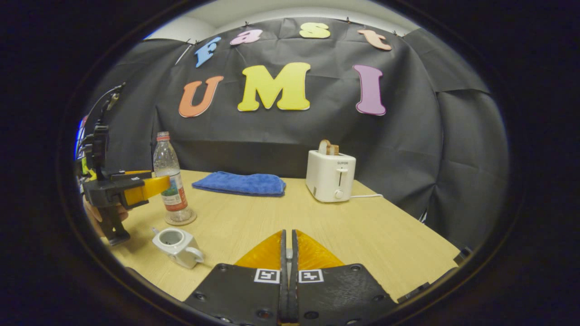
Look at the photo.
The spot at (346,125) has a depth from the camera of 584 mm.
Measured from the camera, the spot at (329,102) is 565 mm away.
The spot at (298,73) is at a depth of 554 mm.
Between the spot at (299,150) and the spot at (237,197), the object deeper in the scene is the spot at (299,150).
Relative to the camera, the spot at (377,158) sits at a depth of 601 mm.
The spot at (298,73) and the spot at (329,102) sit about 232 mm from each other.
